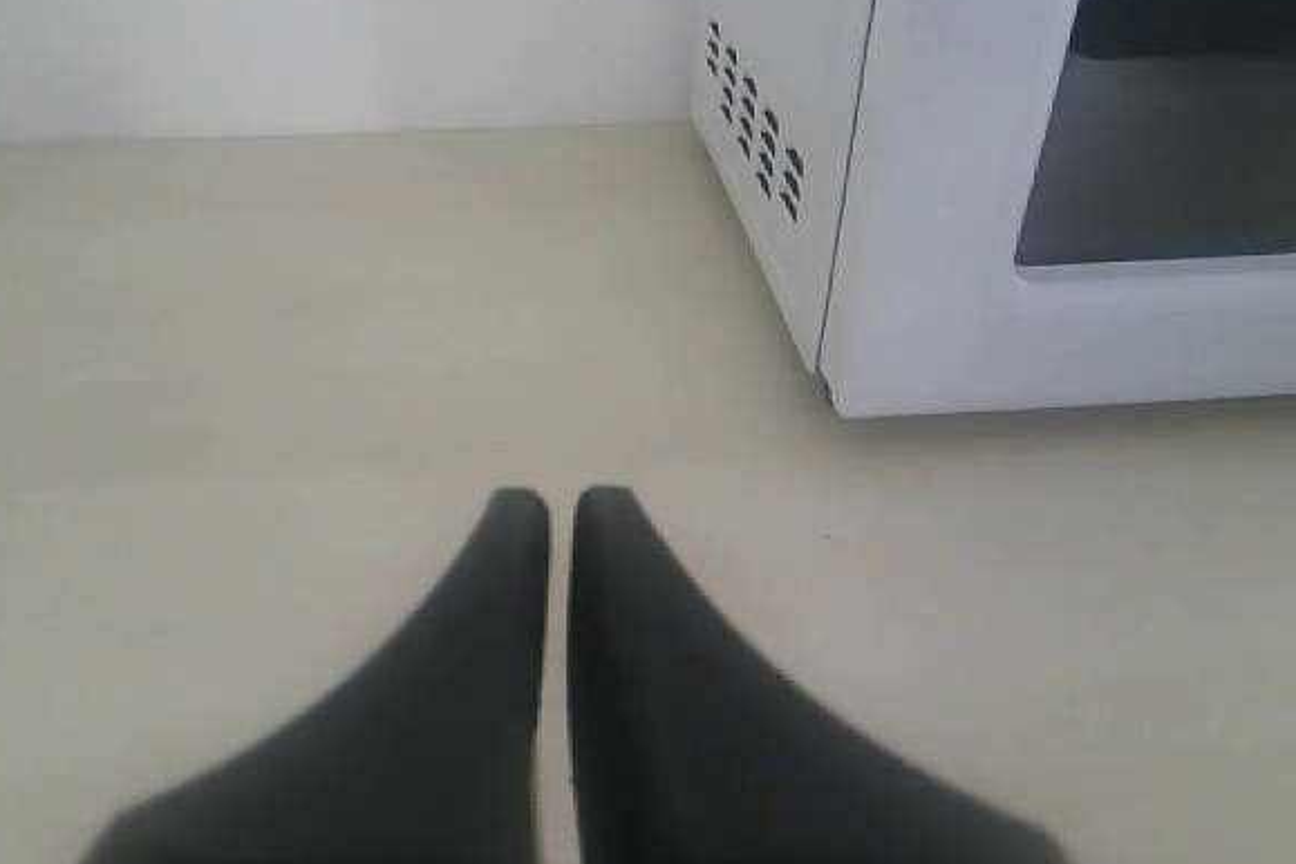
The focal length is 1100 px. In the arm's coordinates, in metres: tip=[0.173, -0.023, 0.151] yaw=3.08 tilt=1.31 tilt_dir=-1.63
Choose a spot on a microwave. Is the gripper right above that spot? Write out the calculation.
Microwave: pixel (994, 50)
Spot straight below the gripper: below the picture
Offset right in the picture ≈ 0.118 m
Offset up in the picture ≈ 0.222 m
Picture right, in the arm's axes = (cos(yaw), sin(yaw)) = (cos(3.08), sin(3.08)) = (-0.998, 0.062)
Picture up, in the arm's axes = (-sin(yaw), cos(yaw)) = (-0.062, -0.998)
Move = offset right * picture right + offset up * picture up = 0.118 * (-0.998, 0.062) + 0.222 * (-0.062, -0.998) = (-0.132, -0.214) m
Goal = tip + move = (0.173, -0.023) + (-0.132, -0.214) = (0.041, -0.237) m
Length of the move = sqrt((-0.132)^2 + (-0.214)^2) = 0.251 m
Lined up (within 0.02 m)? 0.251 >= 0.02, so no
